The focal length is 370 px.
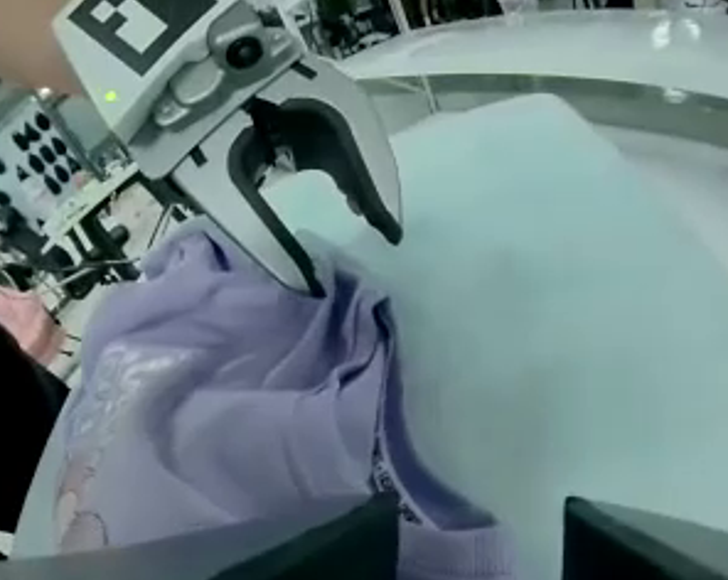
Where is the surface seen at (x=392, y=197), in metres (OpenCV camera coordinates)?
(0.013, -0.045, 0.181)

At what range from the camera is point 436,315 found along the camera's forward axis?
0.680ft

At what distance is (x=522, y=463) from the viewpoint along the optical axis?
12.5 cm

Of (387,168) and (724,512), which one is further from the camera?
(387,168)

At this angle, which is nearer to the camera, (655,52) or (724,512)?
(724,512)

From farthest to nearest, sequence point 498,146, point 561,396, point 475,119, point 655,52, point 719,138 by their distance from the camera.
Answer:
point 719,138
point 655,52
point 475,119
point 498,146
point 561,396

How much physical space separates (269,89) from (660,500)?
0.244m

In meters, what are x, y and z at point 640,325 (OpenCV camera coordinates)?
(0.124, 0.015, 0.136)

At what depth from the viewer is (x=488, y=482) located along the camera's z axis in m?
0.127

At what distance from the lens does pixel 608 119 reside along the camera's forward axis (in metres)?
1.179

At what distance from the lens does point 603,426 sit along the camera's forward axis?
4.59 inches

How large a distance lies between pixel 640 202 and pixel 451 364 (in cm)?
16.2

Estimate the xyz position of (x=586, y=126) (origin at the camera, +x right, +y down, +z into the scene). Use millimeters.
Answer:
(196, -159, 290)

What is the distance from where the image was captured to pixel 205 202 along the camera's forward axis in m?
0.175

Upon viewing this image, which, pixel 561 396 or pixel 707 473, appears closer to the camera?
pixel 707 473

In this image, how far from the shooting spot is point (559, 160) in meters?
0.267

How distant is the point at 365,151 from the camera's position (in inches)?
7.14

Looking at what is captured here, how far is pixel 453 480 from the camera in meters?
0.135

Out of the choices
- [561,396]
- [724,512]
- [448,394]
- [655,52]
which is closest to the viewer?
[724,512]

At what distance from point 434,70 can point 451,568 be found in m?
1.237

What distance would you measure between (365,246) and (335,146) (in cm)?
11.6

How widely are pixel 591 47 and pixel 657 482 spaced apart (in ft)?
2.950

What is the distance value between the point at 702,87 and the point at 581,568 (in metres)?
0.753
